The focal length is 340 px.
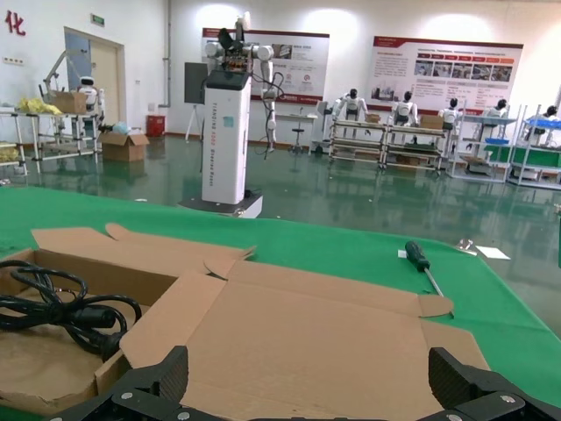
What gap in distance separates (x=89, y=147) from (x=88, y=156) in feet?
0.617

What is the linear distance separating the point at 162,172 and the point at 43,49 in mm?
2413

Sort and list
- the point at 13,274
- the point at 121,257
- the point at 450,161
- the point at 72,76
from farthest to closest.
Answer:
the point at 450,161, the point at 72,76, the point at 121,257, the point at 13,274

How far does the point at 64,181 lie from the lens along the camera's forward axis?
3.748 m

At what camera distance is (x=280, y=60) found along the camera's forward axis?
6232 mm

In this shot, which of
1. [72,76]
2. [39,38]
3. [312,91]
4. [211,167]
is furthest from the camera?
[312,91]

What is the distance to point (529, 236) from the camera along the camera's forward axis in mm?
3288

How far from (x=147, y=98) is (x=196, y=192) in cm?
365.6

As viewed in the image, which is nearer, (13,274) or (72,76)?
(13,274)

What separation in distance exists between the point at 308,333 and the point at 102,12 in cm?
664.7

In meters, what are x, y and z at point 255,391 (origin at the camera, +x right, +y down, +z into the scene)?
(-0.021, 0.142, 0.270)

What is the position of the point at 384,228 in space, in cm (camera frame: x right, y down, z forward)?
(94.3, 14.7, 317.7)

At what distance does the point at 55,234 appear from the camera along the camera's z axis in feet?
1.754

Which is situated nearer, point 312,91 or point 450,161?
point 450,161

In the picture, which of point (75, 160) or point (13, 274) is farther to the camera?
point (75, 160)

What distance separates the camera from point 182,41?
646.2 cm

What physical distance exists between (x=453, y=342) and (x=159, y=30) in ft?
24.528

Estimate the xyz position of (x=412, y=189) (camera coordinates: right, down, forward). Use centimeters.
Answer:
(176.1, -30.7, 464.6)

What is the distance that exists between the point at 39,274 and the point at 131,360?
0.204 meters

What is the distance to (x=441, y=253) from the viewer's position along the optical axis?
0.715 m

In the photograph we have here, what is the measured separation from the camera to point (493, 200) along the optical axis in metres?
4.491

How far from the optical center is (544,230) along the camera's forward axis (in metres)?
3.495

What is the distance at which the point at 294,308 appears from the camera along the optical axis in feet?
1.254
